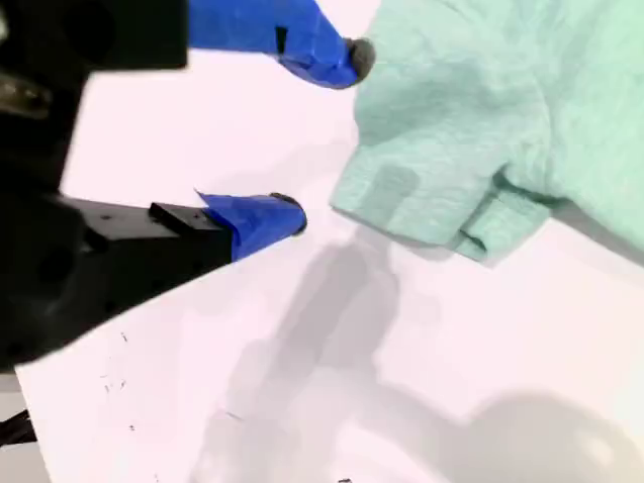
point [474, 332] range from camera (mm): 97
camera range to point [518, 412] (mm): 88
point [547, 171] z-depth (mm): 92
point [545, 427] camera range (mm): 84
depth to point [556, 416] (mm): 83
